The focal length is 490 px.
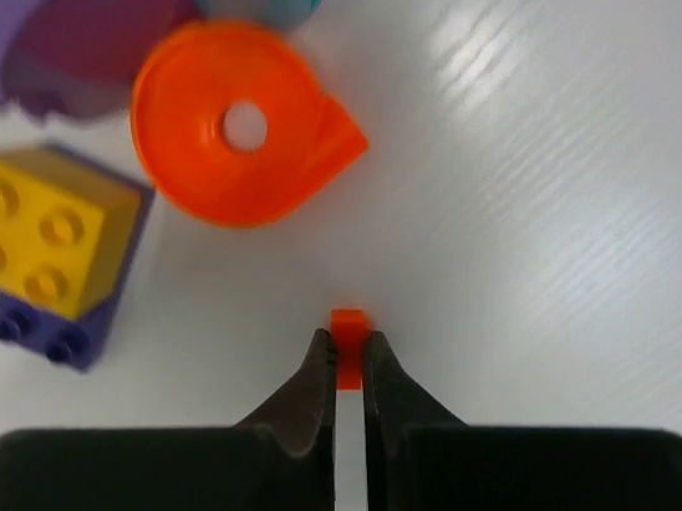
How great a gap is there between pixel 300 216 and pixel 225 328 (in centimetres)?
4.4

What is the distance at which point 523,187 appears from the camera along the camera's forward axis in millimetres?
132

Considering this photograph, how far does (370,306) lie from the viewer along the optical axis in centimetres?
14.7

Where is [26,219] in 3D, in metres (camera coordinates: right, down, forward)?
(-0.073, -0.008, 0.115)

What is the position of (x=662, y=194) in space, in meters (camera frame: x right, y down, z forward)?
(0.088, -0.017, 0.130)

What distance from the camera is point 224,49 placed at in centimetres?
11.1

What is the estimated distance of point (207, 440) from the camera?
0.034m

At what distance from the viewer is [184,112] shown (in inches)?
4.74

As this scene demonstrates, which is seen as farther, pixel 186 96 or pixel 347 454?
pixel 347 454

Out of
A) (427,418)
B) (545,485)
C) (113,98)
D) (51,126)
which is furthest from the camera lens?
(51,126)

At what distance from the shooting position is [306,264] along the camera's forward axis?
0.144 m

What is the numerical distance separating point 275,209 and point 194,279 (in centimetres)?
4.3

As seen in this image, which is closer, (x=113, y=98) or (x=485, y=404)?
(x=113, y=98)

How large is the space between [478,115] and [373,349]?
6.7 cm

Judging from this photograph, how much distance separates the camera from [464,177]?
5.22 inches

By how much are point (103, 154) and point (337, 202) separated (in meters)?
0.066

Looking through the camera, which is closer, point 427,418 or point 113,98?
point 427,418

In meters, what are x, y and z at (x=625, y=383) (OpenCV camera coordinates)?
(0.089, 0.040, 0.148)

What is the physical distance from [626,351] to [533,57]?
91 millimetres

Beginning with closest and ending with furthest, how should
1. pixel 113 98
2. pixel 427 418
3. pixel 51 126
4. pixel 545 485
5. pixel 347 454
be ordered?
1. pixel 545 485
2. pixel 427 418
3. pixel 113 98
4. pixel 51 126
5. pixel 347 454

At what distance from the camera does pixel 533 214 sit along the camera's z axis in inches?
5.29

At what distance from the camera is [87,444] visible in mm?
34
